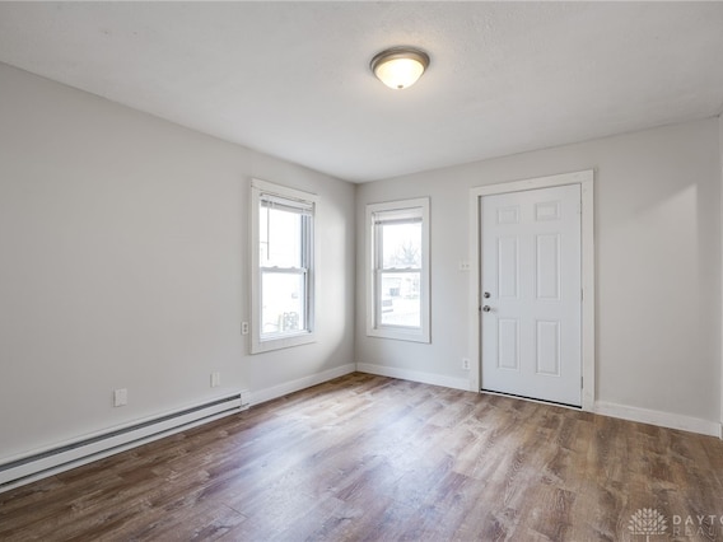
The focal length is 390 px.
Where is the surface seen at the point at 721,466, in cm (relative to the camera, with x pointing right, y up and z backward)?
(241, -131, -258)

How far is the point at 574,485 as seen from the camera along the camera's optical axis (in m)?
2.37

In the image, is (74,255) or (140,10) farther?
(74,255)

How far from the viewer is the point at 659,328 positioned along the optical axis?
3.32 m

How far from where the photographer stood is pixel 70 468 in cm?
259

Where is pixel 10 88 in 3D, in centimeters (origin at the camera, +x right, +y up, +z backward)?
(-218, 113, -241)

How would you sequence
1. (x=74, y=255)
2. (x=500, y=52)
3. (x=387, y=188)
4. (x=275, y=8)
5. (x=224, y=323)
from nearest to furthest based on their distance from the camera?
(x=275, y=8) < (x=500, y=52) < (x=74, y=255) < (x=224, y=323) < (x=387, y=188)

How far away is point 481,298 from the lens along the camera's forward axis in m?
4.28

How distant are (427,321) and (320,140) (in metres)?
2.41

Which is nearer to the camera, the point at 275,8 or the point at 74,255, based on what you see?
the point at 275,8

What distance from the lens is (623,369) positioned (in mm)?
3484

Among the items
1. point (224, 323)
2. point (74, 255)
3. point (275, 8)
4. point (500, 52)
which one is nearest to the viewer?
point (275, 8)

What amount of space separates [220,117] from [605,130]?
3.31 m

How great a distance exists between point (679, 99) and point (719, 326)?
5.90ft

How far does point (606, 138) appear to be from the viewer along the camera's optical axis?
3.57 m

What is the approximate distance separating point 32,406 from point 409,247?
3.81 metres

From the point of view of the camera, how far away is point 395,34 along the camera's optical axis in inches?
81.2

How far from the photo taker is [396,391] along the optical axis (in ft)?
14.1

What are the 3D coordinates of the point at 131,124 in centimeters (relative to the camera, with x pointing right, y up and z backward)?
(-178, 114, -299)

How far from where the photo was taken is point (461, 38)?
2.10 m

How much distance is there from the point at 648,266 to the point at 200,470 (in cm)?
392

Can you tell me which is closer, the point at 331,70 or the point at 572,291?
the point at 331,70

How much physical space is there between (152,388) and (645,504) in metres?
3.42
